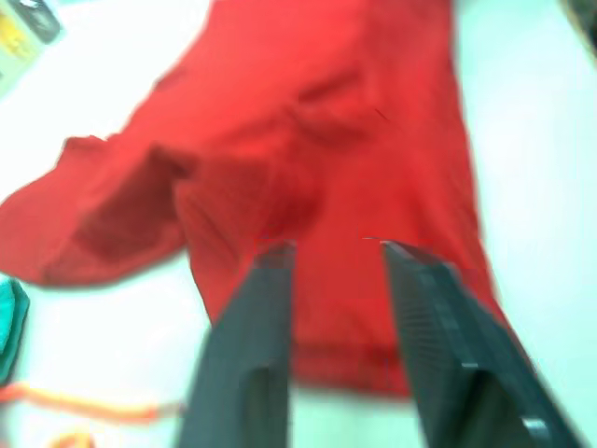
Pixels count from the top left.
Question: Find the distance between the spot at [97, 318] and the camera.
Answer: 209 mm.

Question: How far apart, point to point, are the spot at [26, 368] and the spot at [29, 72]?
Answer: 471 mm.

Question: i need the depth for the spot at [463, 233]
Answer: 162 mm.

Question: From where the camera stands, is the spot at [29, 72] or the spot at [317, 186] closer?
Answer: The spot at [317, 186].

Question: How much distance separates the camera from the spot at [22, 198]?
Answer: 273 mm.

